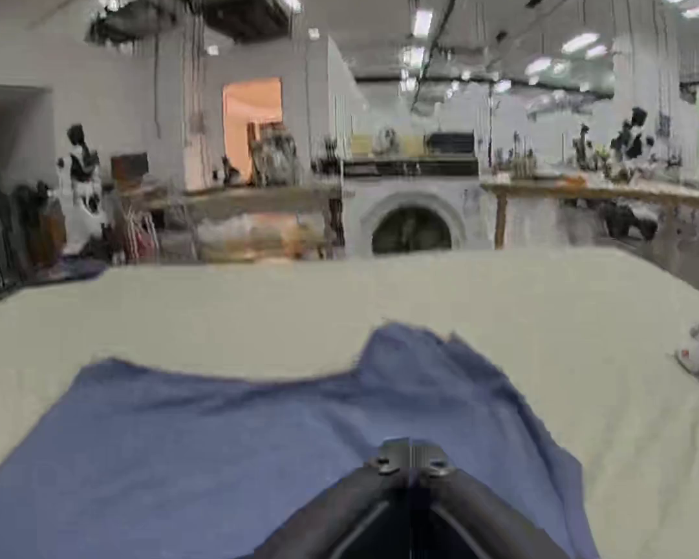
- Does the surface at (687, 85) or the surface at (241, 453) sit farther from the camera? Return JSON.
- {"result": "surface at (687, 85)"}
- What depth does the camera see the surface at (520, 68) at in m? Return JSON.
- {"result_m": 6.81}
- Estimate depth: the surface at (489, 220). Report lengths in m. Return JSON.
- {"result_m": 1.59}
- What's the z-distance of the surface at (476, 59) from the camera in m? Return JSON.
- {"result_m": 7.02}
- What's the 3D distance the surface at (241, 453) to the surface at (476, 59) in m? Return JSON.
- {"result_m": 8.91}
